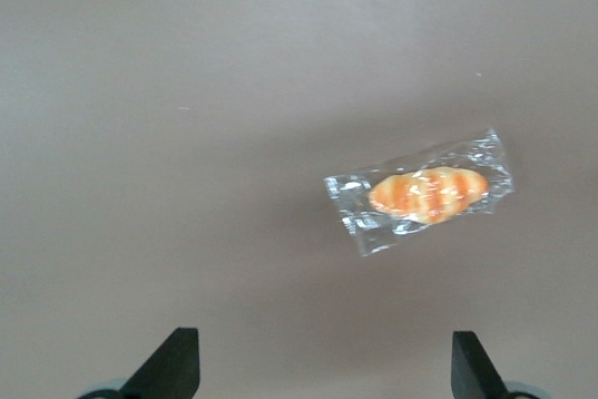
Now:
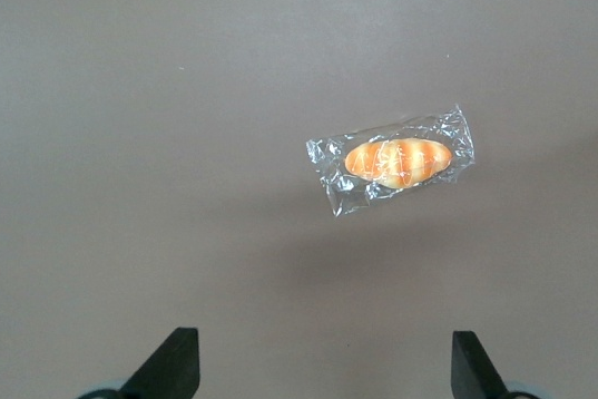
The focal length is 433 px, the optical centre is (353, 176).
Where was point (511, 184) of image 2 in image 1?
[554, 210]
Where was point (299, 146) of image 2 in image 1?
[317, 183]
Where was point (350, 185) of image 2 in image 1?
[377, 223]
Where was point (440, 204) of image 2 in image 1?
[475, 235]
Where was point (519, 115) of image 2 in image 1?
[562, 135]
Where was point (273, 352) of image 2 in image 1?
[304, 394]
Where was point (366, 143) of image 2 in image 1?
[393, 175]
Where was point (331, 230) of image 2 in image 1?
[358, 269]
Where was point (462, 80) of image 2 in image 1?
[497, 101]
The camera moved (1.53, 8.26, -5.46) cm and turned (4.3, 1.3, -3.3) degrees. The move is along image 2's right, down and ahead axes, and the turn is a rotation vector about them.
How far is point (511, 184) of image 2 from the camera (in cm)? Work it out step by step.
Same point in image 1: (554, 210)
Lens distortion: small
Without the rotation = (554, 210) rotated by (-4.3, -1.3, 3.3) degrees = (541, 254)
Disparity in y = 254 - 184 = 70 px
Pixels from centre = 254 - 176 = 78 px
Depth = (focal length * move down - pixels from centre * move ahead) / disparity = (433 * 8.26 - 78 * (-5.46)) / 70 = (3576.58 - (-425.88)) / 70 = 4002.46 / 70 = 57.2 cm
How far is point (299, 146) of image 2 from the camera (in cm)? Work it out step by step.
Same point in image 1: (317, 183)
Lens distortion: small
Without the rotation = (317, 183) rotated by (-4.3, -1.3, 3.3) degrees = (306, 213)
Disparity in y = 213 - 146 = 67 px
Pixels from centre = 213 - 176 = 37 px
Depth = (focal length * move down - pixels from centre * move ahead) / disparity = (433 * 8.26 - 37 * (-5.46)) / 67 = (3576.58 - (-202.02)) / 67 = 3778.6 / 67 = 56.4 cm
